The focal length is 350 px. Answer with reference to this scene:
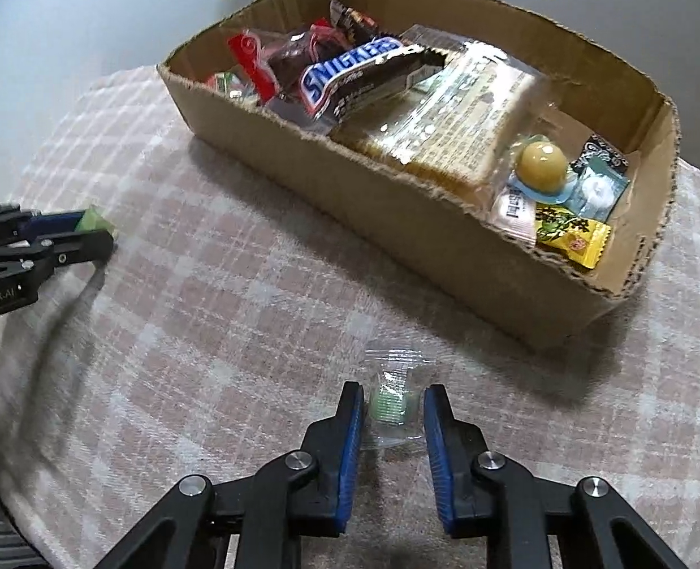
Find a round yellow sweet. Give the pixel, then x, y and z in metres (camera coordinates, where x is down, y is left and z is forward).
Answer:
[543,160], at (-0.060, -0.088, 0.137)

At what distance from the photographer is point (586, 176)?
0.475ft

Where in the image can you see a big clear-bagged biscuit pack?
[461,112]

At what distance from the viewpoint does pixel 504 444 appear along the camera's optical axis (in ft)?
0.383

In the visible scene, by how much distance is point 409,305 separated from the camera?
0.478 feet

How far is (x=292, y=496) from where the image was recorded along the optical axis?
0.067 metres

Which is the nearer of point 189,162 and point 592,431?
point 592,431

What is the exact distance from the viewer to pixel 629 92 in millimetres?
133

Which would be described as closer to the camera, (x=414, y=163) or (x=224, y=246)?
(x=414, y=163)

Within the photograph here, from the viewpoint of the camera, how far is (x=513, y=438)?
4.61 inches

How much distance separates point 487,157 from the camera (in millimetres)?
125

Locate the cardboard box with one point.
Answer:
(388,192)

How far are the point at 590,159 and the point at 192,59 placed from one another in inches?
9.63

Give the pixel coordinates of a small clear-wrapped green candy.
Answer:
[392, 401]

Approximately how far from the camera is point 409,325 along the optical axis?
0.142 metres

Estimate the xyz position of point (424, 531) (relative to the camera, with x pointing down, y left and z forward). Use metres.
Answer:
(0.094, -0.026, 0.106)

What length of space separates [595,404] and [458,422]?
0.079 meters

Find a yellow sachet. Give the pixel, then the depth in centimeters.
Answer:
(571, 234), 13.0 centimeters

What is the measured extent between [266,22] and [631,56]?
0.613 metres

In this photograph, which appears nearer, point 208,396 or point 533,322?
point 533,322

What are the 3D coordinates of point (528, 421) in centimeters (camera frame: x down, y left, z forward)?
(5.5, -7.1, 11.9)

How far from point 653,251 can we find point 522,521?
84 mm
